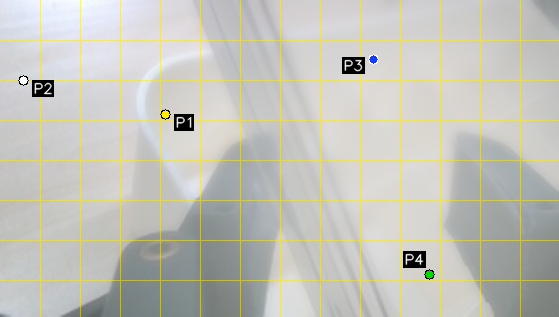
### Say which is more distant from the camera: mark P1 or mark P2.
mark P2

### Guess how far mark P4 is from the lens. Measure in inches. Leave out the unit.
8.9

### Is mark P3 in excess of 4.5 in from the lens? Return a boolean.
true

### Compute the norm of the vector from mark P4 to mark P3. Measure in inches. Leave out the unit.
4.7

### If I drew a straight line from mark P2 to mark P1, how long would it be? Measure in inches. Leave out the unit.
3.7

